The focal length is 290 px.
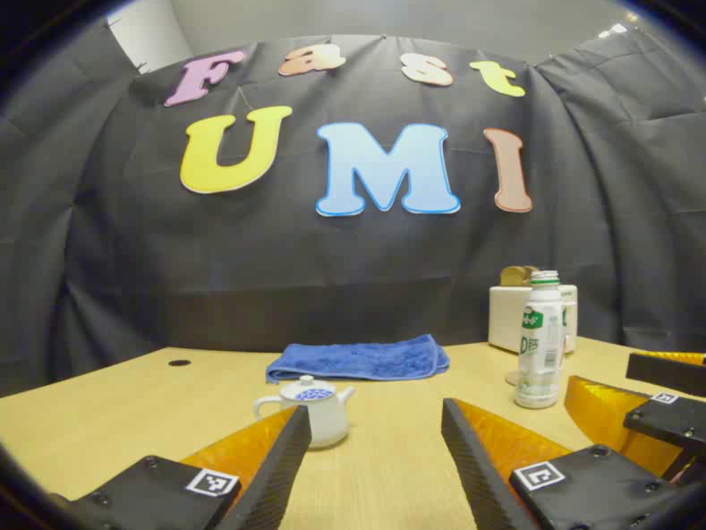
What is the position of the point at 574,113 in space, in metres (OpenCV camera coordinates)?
(0.799, -0.669, 0.668)

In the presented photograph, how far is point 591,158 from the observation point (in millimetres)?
653

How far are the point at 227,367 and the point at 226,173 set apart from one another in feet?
1.89

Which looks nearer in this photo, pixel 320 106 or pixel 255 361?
pixel 255 361

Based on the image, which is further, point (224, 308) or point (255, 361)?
point (224, 308)

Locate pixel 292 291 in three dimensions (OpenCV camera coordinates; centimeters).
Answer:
(-14.8, 7.1, 67.9)

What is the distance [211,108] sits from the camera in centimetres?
74.7

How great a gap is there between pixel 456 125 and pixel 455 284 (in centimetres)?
53.8

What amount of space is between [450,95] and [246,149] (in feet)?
2.18

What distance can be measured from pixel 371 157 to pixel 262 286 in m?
0.47

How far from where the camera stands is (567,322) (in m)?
0.43

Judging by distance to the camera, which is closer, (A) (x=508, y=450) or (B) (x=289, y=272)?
(A) (x=508, y=450)

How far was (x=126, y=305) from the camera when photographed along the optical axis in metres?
0.68

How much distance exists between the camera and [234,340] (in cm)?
68.5

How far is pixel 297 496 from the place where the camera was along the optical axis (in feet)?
0.53

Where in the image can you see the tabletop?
(79, 421)

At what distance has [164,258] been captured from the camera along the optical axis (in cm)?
68.9

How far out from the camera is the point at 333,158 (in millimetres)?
712
